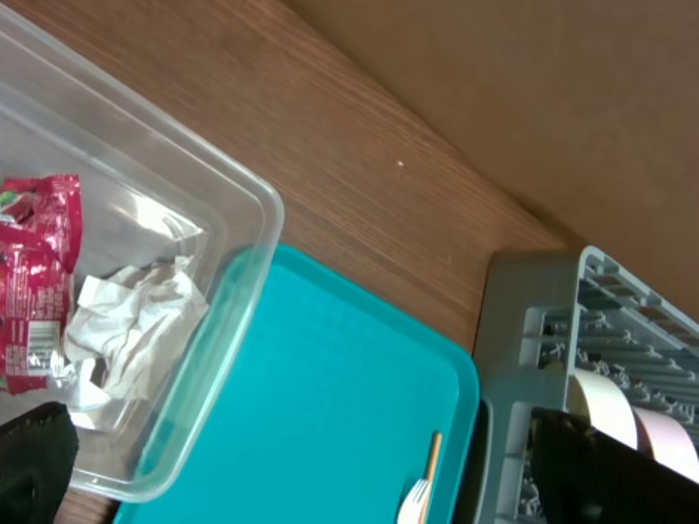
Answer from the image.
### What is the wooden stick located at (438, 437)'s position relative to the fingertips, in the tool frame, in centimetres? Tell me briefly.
The wooden stick located at (438, 437) is 13.0cm right, 29.2cm down and 27.5cm forward.

